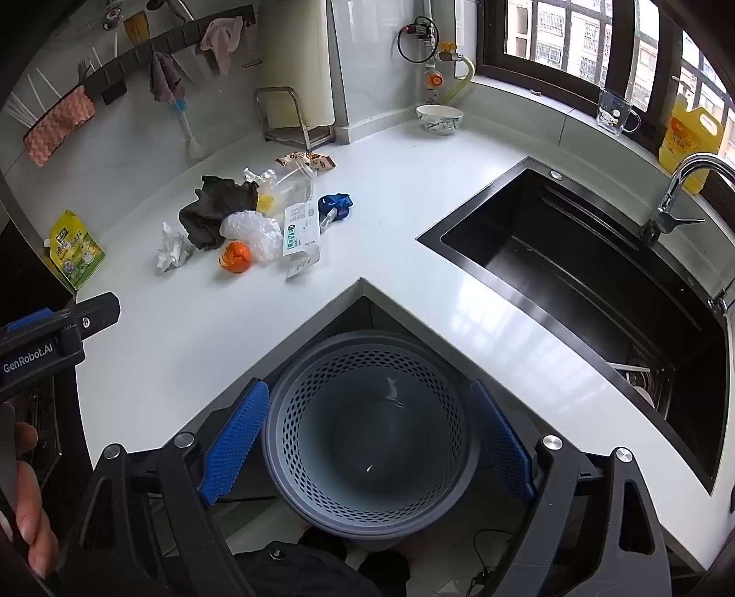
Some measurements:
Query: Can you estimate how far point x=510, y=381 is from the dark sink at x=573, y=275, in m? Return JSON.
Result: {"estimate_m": 0.485}
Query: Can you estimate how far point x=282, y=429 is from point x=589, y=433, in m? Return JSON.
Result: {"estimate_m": 0.367}
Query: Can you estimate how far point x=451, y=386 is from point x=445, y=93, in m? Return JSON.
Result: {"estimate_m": 0.716}
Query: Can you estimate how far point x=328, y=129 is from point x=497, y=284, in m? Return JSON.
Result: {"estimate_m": 0.525}
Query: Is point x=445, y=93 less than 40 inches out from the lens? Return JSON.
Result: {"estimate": true}
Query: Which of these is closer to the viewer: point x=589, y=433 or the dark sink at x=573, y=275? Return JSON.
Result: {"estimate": "point x=589, y=433"}
